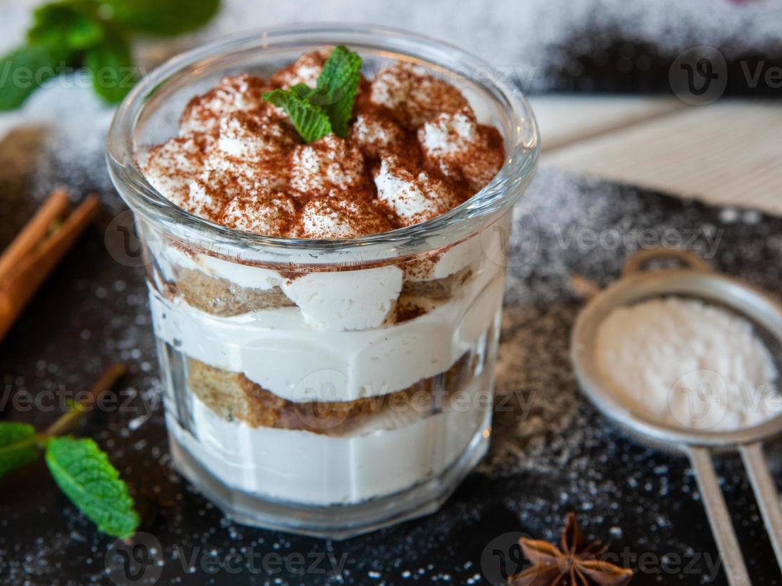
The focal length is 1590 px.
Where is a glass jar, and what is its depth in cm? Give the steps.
Location: (324, 316)
Edges: (303, 28), (341, 536)
Apparent size = √((341 − 303)² + (536 − 28)²) = 509 px
Physical size ≈ 9.9 cm
Depth = focal length × physical size ÷ apparent size = 1590 × 9.9 ÷ 509 = 30.9 cm
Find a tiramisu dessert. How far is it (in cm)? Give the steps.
Location: (343, 325)
Edges: (326, 50), (326, 533)
Apparent size = 533 − 50 = 483 px
Physical size ≈ 9.3 cm
Depth = focal length × physical size ÷ apparent size = 1590 × 9.3 ÷ 483 = 30.6 cm
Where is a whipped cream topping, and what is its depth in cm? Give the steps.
Location: (333, 170)
Edges: (140, 167), (502, 148)
Apparent size = √((502 − 140)² + (167 − 148)²) = 362 px
Physical size ≈ 7.0 cm
Depth = focal length × physical size ÷ apparent size = 1590 × 7.0 ÷ 362 = 30.7 cm
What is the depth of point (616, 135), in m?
0.470
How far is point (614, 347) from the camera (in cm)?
36.5
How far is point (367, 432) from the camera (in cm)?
31.1
